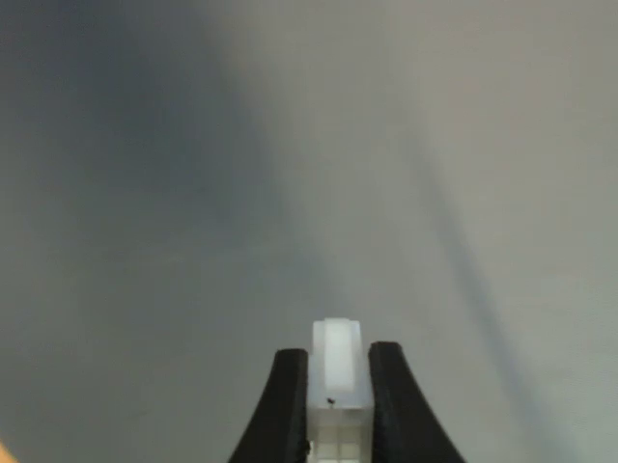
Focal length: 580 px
Input: What is the distance between the camera and the spot at column 344, row 136, in centimeters?
Output: 15.4
Input: Estimate, in the real 3D scene, the distance from the spot at column 48, row 344 to the spot at column 475, row 323. Give it in centimeters.
Output: 13.1
Input: Is the spot at column 80, row 125 or is the spot at column 120, row 311 the farther one from the camera?
Output: spot at column 120, row 311
Input: Can you tell how far the spot at column 48, row 344 is from the camera, in centimeters?
Output: 18.1
Input: Can you measure the spot at column 80, row 125 to the spot at column 572, row 196, in centimeters?
Output: 13.2
Input: Estimate how far from the lens the spot at column 475, row 323 is. Give it in centimeters.
Output: 18.1
Input: Depth to the spot at column 572, row 196, please. Give it in centimeters.
Output: 16.3
